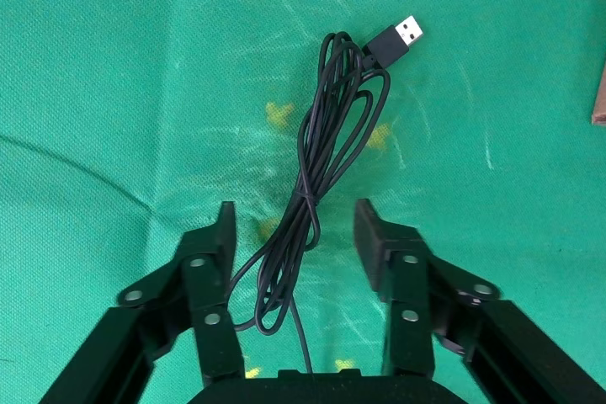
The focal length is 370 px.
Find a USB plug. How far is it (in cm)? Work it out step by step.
Position in the image: (385, 48)
Edges: (364, 65), (417, 24)
Apparent size = sqrt((417 - 364)**2 + (65 - 24)**2) = 67 px
Actual size ~ 3.4 cm
Distance = focal length * actual size / apparent size = 370 * 3.4 / 67 = 18.8 cm
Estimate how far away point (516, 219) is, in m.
0.222
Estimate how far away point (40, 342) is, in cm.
17.8
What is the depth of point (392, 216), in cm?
20.4
